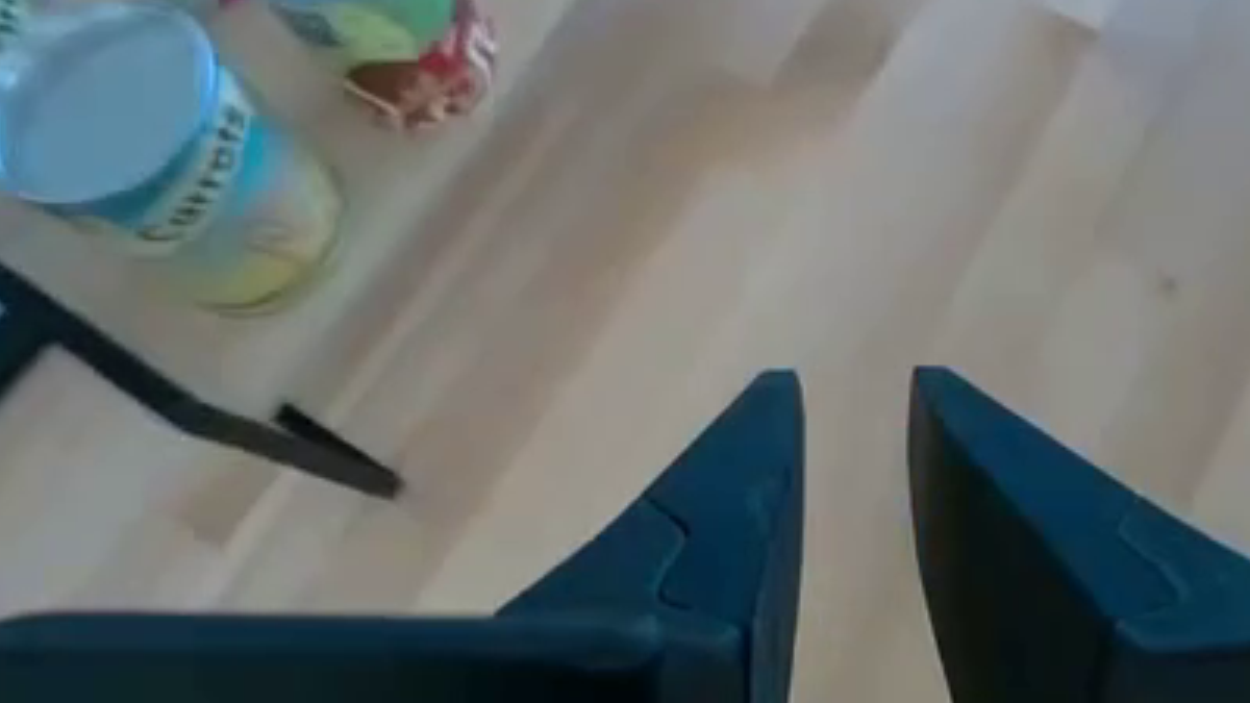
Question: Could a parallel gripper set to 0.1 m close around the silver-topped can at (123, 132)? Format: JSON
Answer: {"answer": true}

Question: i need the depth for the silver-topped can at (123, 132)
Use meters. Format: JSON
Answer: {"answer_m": 0.280}

